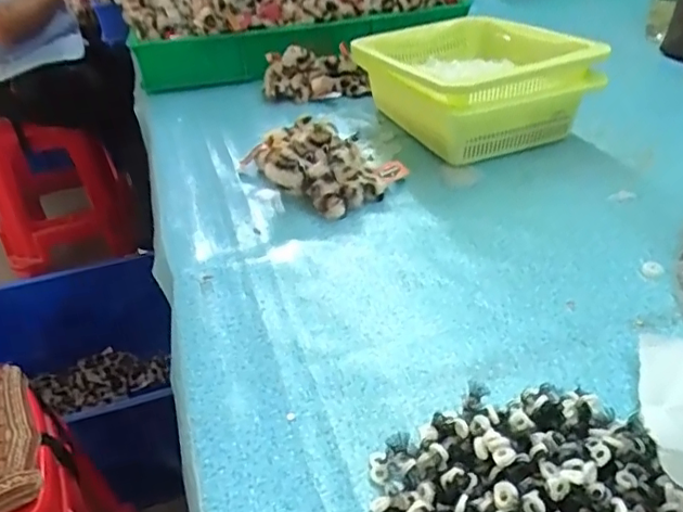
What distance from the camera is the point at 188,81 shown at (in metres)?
0.882

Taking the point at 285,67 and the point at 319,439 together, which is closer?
the point at 319,439

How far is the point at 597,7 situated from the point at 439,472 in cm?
100.8

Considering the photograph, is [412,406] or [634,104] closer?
[412,406]

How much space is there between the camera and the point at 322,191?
59.5 centimetres

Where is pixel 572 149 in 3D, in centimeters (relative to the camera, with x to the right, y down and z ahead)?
(25.6, -11.8, 67.2)

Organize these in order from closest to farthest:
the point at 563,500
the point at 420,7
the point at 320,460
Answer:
the point at 563,500 < the point at 320,460 < the point at 420,7

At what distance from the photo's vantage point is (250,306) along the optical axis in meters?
0.500

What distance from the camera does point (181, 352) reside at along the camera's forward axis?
1.512ft

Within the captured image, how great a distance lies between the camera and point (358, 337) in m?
0.468

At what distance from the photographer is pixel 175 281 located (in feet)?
1.726

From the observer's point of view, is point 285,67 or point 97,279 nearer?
point 285,67

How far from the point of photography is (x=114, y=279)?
4.591 ft

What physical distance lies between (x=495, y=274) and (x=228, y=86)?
21.77 inches

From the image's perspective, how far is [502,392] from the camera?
0.404 m

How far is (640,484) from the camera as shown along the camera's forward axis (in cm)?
32.8

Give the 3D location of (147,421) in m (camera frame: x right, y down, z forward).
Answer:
(-0.343, 0.293, 1.077)

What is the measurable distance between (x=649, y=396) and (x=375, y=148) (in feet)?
1.370

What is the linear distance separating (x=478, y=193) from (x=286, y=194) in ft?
0.648

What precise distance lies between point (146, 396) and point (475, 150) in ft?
2.393

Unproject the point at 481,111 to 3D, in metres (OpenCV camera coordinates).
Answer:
(0.140, -0.145, 0.608)

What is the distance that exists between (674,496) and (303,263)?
33.8cm

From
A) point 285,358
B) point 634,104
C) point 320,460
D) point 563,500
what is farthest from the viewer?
point 634,104
